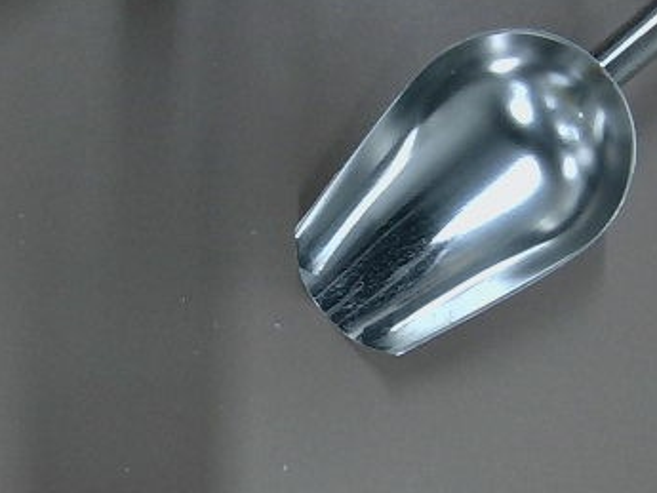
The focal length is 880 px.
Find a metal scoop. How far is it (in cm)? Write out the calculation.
Location: (469, 193)
Opposite edges: (489, 33), (632, 176)
Size in pixels = sqrt((632 - 489)^2 + (176 - 33)^2) = 202 px
True size ≈ 8.0 cm
Distance = focal length * true size / size in pixels = 880 * 8.0 / 202 = 34.9 cm
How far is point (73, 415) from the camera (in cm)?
39.3
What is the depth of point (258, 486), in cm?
38.8
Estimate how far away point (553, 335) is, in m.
0.384
